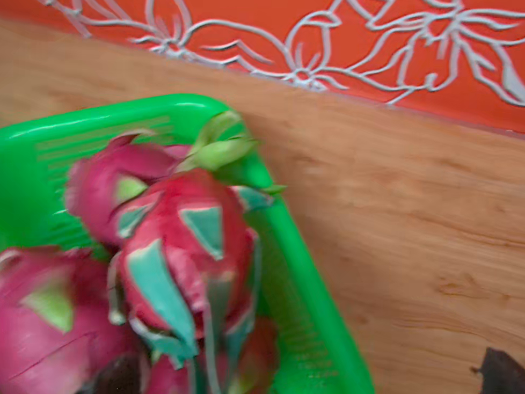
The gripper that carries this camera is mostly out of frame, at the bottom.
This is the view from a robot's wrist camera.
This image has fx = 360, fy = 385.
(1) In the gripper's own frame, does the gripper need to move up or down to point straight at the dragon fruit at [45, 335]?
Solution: down
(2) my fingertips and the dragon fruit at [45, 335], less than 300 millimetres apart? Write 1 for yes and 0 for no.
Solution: 1
